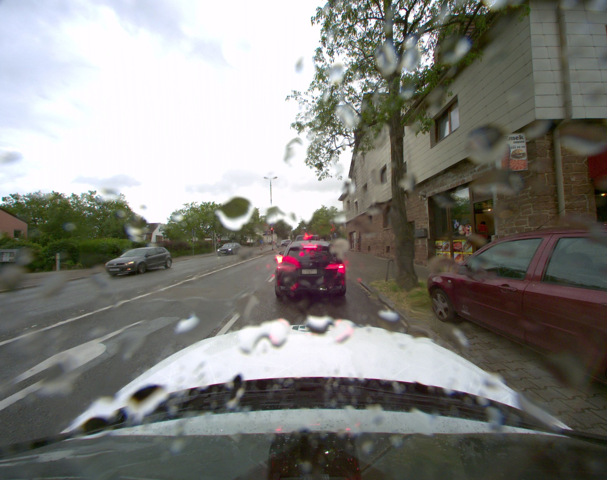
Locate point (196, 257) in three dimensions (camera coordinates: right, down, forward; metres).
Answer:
(-12.40, 2.04, 25.25)

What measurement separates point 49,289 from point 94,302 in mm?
5512

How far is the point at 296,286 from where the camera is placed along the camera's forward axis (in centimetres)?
543

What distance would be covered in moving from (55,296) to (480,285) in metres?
10.9

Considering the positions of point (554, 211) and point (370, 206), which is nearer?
point (554, 211)

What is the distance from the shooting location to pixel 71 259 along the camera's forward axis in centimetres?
1678

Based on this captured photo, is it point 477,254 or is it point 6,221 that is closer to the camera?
point 477,254

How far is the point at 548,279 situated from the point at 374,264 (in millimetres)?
9524

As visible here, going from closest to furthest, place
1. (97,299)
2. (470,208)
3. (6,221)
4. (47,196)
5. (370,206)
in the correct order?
(97,299) < (470,208) < (370,206) < (6,221) < (47,196)

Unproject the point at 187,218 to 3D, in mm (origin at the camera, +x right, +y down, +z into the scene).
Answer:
(-26814, -4519, 50736)

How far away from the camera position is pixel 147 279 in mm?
9987

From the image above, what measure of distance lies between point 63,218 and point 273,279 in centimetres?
4684

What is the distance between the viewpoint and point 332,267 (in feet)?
17.8

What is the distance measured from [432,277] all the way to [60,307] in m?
8.57

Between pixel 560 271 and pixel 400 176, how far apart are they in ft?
13.6

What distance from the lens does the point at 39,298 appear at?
6857 millimetres

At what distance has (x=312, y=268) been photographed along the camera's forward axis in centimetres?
539

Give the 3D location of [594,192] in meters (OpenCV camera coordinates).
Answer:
(6.96, -1.10, 5.51)

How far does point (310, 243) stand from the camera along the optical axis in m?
5.42

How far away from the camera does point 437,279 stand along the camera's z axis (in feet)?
12.9

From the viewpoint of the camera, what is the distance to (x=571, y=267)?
87.8 inches

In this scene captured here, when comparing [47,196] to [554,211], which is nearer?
[554,211]

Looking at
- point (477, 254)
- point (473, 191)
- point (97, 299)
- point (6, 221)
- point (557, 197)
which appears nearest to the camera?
point (477, 254)
